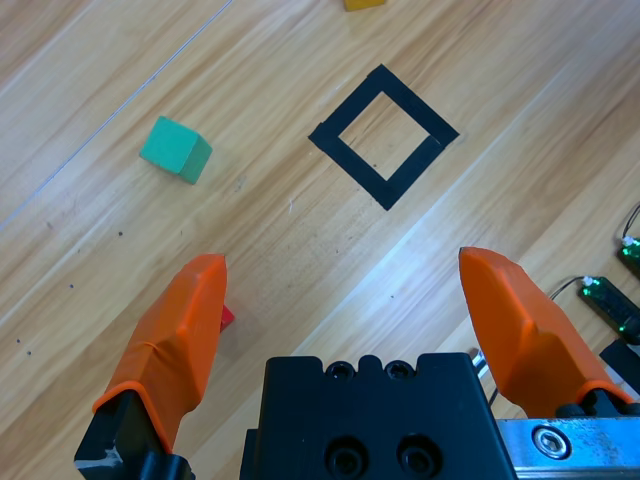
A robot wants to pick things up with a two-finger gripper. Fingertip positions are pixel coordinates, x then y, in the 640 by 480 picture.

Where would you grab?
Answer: [[153, 183], [214, 131]]

